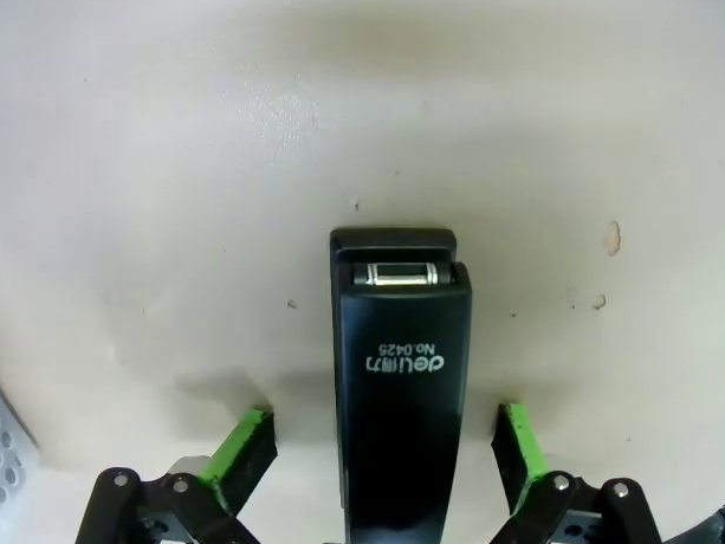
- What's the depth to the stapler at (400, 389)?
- 101 millimeters.
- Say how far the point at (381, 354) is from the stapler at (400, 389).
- 11 millimeters.
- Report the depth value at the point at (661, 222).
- 104 millimeters.
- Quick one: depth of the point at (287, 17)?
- 88 millimeters.
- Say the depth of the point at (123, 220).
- 107 millimeters.
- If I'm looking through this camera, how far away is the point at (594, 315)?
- 116 millimeters.
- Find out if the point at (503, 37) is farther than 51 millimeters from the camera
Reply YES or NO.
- YES.
